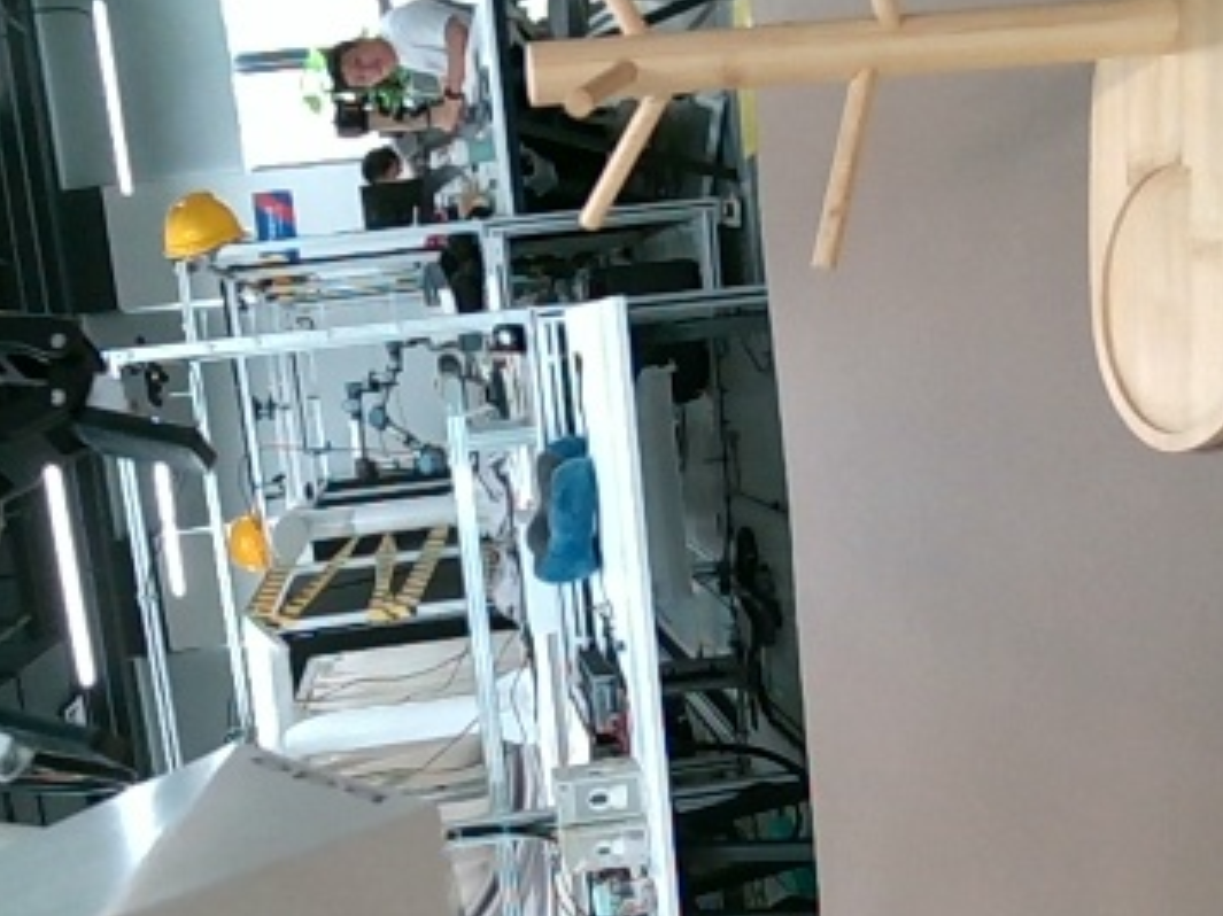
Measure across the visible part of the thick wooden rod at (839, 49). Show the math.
Physical size ≈ 28.9 cm
Edges: (527, 74), (1180, 23)
Apparent size = √((1180 - 527)² + (74 - 23)²) = 655 px
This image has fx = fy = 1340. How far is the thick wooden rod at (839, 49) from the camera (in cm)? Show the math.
Depth = focal length × physical size / apparent size = 1340 × 28.9 / 655 = 59.1 cm
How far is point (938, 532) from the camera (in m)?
0.979
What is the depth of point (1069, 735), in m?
0.810
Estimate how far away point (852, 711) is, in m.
1.260
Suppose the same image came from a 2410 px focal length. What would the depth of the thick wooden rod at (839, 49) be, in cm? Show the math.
Depth = focal length × physical size / apparent size = 2410 × 28.9 / 655 = 106.3 cm
